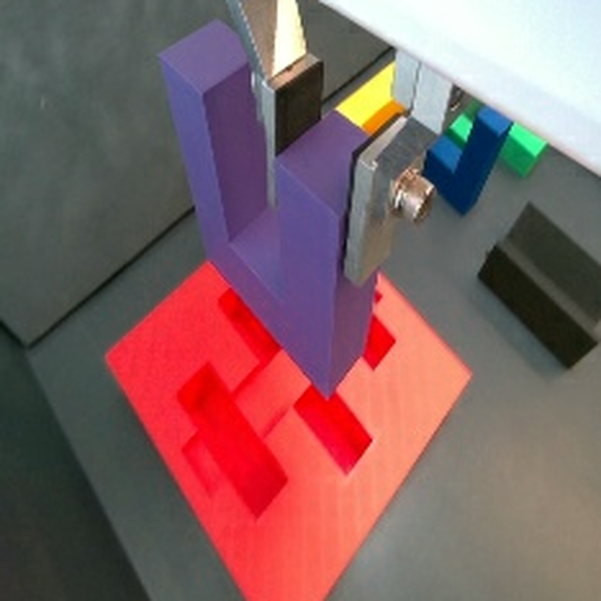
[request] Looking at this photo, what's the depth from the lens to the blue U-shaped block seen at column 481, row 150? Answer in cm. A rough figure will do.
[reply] ~44 cm
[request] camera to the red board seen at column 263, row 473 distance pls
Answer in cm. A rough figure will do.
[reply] ~36 cm
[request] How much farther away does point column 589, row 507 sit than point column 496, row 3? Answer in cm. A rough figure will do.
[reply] ~31 cm
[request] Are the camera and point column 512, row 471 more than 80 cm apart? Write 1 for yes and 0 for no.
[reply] 0
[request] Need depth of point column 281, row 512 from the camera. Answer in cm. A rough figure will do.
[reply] ~31 cm
